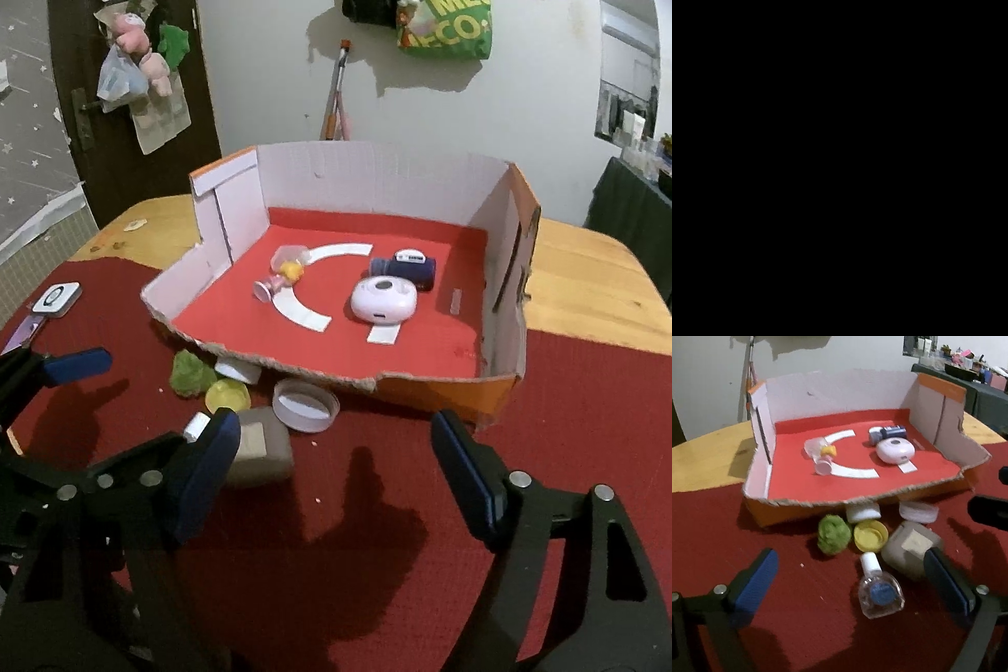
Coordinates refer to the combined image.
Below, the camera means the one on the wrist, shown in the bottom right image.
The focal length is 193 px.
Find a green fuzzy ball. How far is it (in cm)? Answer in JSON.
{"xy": [834, 534], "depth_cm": 14.8}
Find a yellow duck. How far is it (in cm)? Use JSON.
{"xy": [823, 453], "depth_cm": 24.5}
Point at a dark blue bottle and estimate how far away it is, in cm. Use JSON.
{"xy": [888, 434], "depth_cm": 27.6}
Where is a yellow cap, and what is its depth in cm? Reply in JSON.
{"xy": [870, 536], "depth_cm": 16.7}
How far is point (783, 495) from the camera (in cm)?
21.0
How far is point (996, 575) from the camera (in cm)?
14.0
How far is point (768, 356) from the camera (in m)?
0.903
